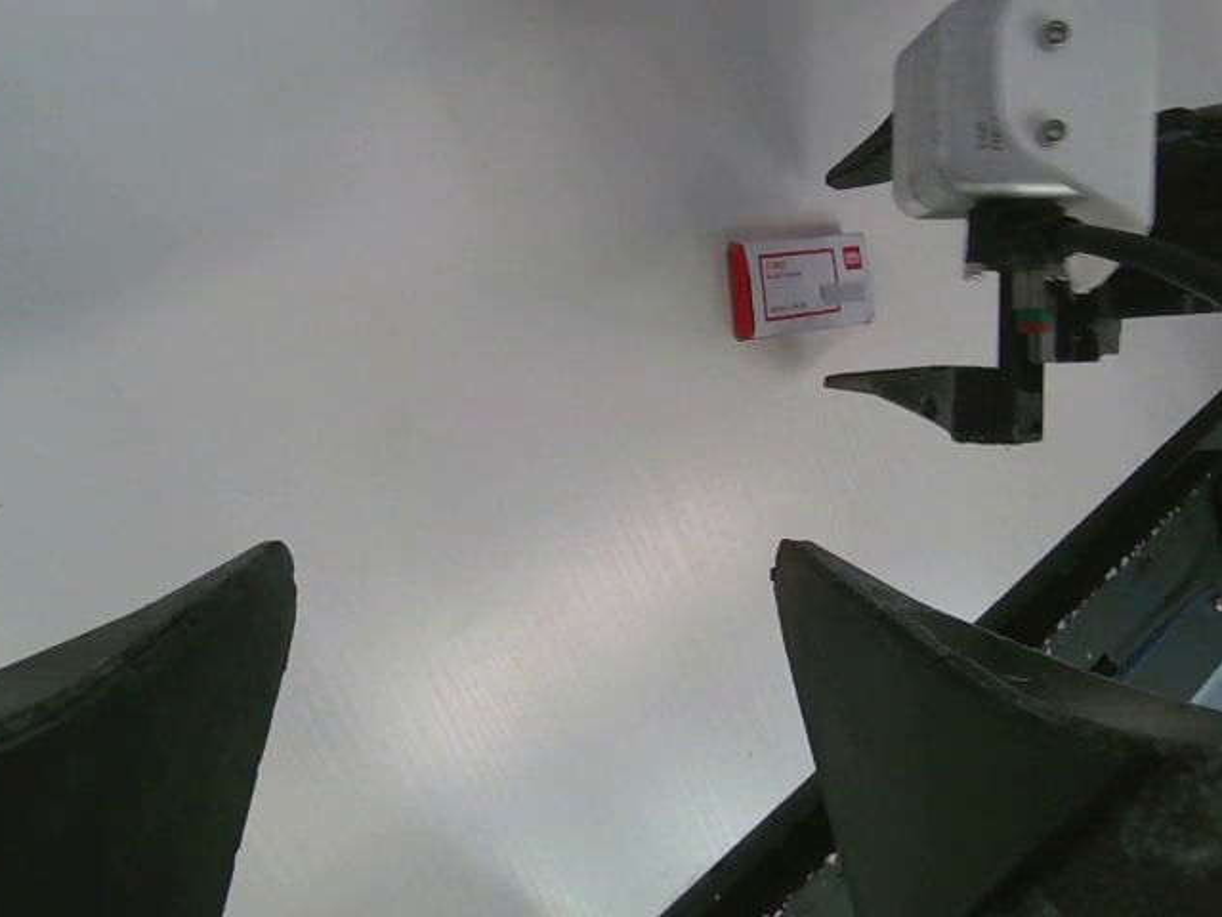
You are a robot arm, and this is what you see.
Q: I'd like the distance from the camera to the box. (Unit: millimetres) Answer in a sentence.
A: The depth of the box is 341 mm.
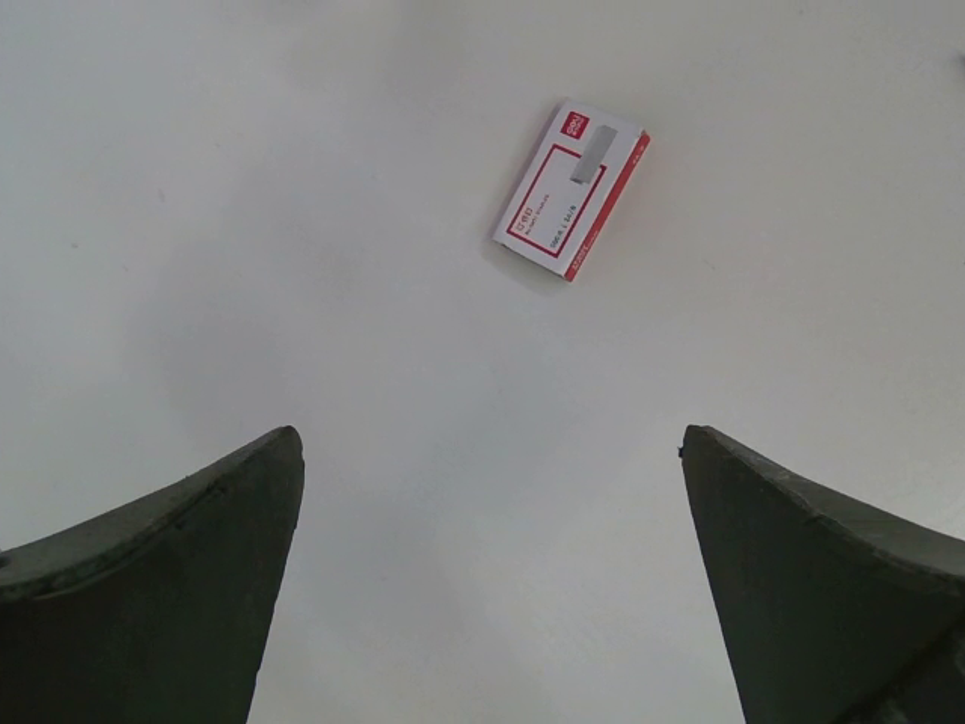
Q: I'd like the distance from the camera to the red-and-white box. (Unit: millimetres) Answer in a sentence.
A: The depth of the red-and-white box is 276 mm.
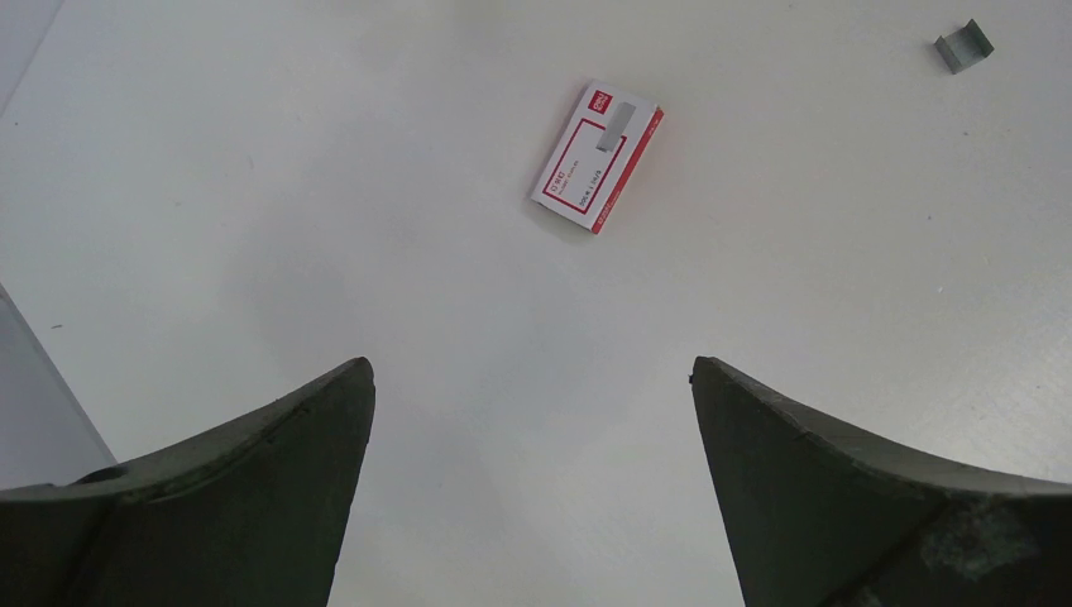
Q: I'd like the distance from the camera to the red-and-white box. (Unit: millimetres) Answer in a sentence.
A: The depth of the red-and-white box is 274 mm.
